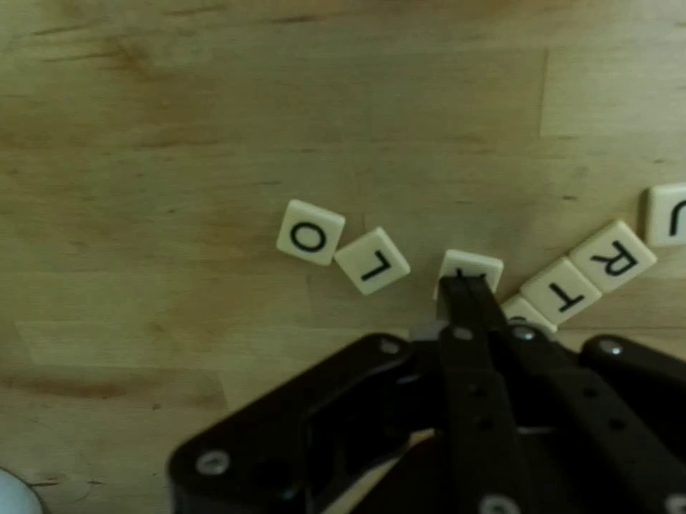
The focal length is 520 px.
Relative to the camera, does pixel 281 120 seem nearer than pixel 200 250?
Yes

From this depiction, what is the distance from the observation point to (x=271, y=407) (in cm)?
10.0

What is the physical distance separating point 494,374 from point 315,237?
0.272 feet

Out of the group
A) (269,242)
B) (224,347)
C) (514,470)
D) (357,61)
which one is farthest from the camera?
(224,347)

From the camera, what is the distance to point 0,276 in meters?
0.204

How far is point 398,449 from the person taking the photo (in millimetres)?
120

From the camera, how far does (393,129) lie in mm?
151

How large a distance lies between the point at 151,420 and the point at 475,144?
0.600 ft

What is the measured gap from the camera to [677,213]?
146 millimetres

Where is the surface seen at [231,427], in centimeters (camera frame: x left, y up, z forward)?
(2.0, -3.1, 9.5)

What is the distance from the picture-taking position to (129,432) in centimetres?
24.2

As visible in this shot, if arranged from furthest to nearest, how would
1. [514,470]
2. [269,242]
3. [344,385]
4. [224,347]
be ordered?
[224,347] > [269,242] > [344,385] > [514,470]

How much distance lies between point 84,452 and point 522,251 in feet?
0.730

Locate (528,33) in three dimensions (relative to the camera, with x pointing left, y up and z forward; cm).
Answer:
(-4.7, 5.7, 13.2)

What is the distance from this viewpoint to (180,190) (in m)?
0.173

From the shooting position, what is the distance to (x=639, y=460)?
0.075 metres

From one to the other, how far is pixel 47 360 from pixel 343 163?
15.8 centimetres

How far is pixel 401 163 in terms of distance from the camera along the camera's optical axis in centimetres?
15.5

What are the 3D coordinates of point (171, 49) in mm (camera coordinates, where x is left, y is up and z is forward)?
(48, 58, 149)

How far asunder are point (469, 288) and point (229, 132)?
3.38 inches

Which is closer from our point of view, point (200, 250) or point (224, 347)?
point (200, 250)

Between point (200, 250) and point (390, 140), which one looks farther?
point (200, 250)

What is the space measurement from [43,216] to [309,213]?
9.6cm
